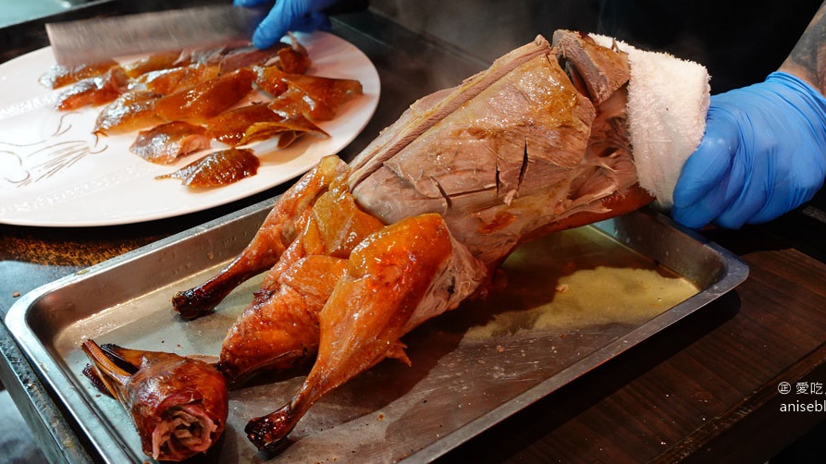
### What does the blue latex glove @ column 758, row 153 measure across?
9.7 centimetres

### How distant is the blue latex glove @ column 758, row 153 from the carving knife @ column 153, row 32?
59.0 centimetres

